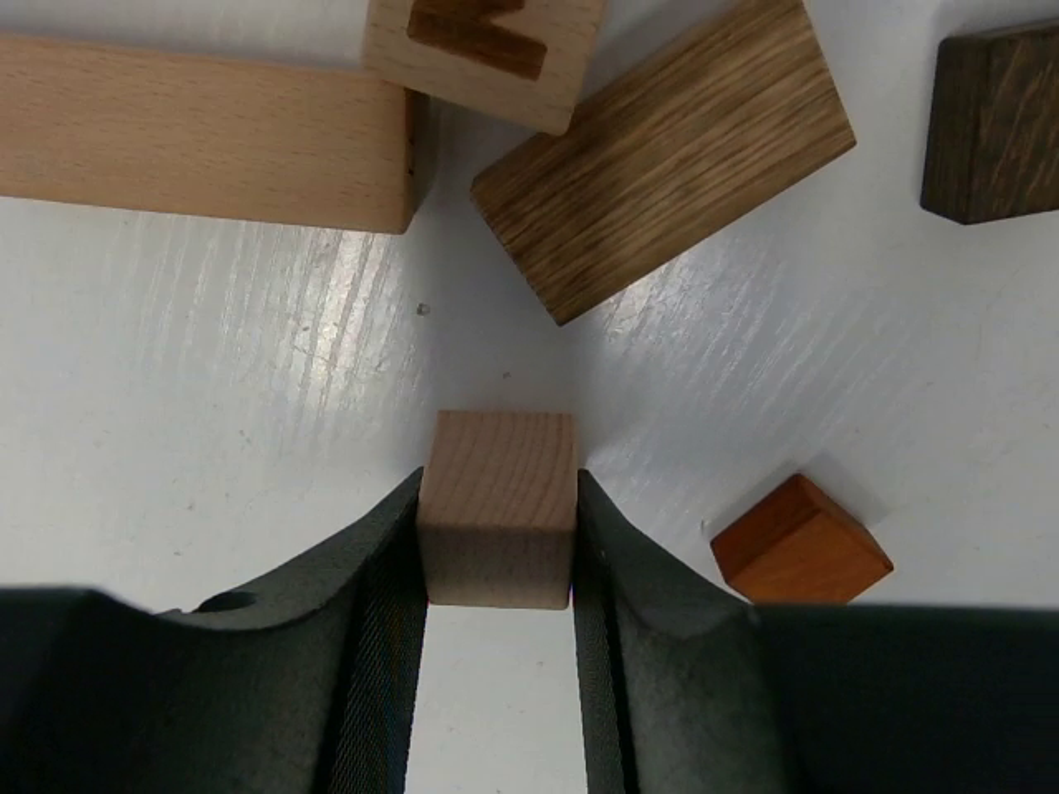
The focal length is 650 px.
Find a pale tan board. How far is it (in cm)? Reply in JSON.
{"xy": [105, 124], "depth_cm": 10.1}
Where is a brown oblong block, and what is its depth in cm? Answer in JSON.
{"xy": [498, 495], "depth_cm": 12.5}
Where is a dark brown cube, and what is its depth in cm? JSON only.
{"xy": [995, 116], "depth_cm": 10.6}
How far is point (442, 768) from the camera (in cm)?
21.4
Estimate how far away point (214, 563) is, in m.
0.17
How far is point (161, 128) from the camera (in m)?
0.10
